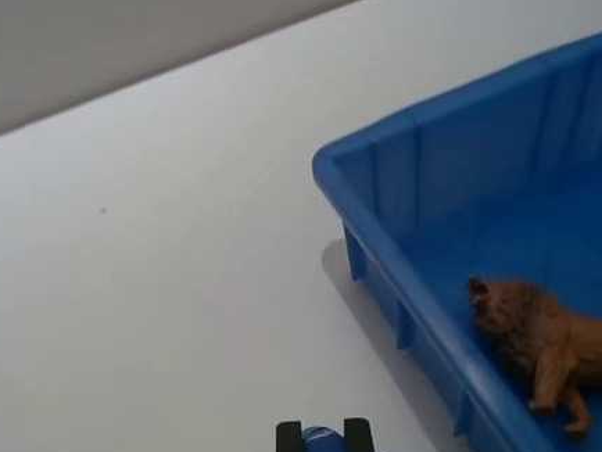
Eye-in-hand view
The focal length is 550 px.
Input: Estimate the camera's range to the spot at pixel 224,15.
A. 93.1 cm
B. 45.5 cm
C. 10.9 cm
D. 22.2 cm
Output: B. 45.5 cm
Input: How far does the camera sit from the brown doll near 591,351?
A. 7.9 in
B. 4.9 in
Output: A. 7.9 in
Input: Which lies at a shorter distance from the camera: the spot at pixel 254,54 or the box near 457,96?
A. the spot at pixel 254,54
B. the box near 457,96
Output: B. the box near 457,96
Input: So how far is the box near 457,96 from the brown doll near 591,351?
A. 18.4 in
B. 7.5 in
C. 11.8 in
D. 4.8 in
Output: D. 4.8 in
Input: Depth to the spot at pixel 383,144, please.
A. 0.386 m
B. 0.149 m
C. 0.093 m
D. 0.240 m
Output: D. 0.240 m
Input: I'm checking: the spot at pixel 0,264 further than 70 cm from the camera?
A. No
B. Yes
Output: A. No
